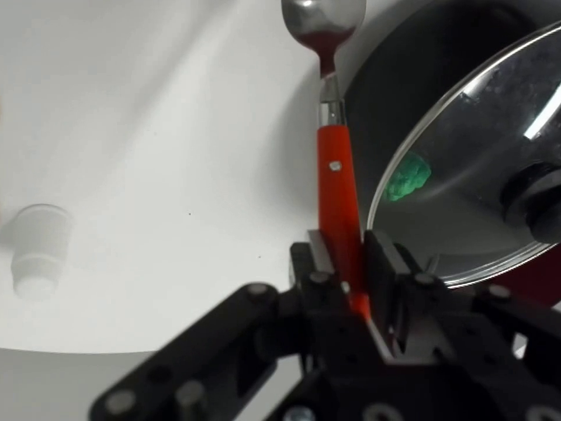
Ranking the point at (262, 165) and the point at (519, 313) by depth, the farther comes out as the point at (262, 165).
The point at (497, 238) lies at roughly 37.9 cm from the camera.
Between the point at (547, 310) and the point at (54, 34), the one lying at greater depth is the point at (54, 34).
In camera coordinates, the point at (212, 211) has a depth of 38.8 cm.
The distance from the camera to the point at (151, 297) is 43.5 cm.
